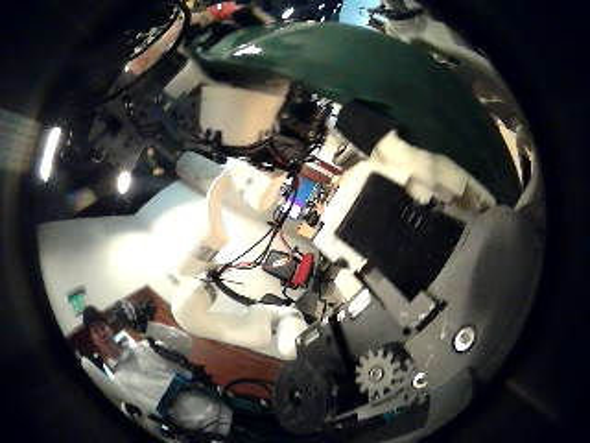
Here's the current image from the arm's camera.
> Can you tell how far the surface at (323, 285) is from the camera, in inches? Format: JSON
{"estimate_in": 82.6}
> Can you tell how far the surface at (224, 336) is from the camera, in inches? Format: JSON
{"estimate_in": 10.7}
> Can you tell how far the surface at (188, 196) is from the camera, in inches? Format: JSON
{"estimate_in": 94.5}
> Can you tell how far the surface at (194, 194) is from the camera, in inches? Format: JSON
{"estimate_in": 98.2}
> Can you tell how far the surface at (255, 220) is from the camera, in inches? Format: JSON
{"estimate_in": 106.7}
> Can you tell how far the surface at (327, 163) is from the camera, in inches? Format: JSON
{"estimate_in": 164.0}
